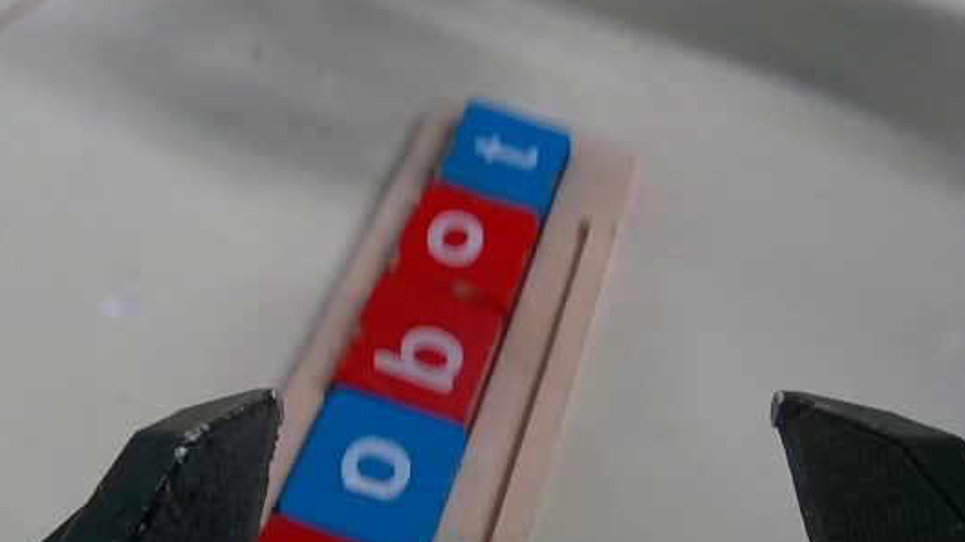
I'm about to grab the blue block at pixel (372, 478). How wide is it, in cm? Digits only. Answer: 3.1
